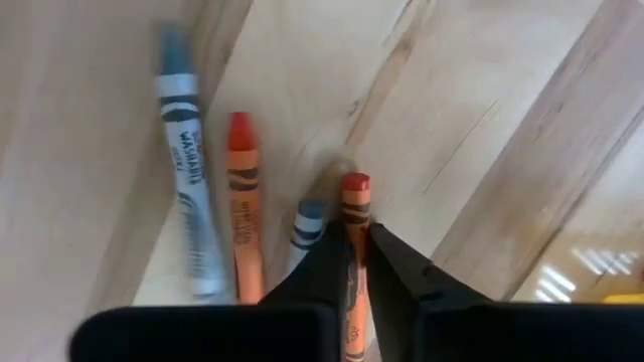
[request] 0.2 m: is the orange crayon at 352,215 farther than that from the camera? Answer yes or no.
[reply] no
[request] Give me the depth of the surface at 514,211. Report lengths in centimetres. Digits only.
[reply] 10.7
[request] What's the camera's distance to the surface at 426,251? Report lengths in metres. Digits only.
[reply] 0.109
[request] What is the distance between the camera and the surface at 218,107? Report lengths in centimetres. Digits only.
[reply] 8.3
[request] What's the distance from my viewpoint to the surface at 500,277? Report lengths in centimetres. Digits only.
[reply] 11.4
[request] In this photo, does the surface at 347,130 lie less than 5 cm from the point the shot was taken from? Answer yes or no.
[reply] no
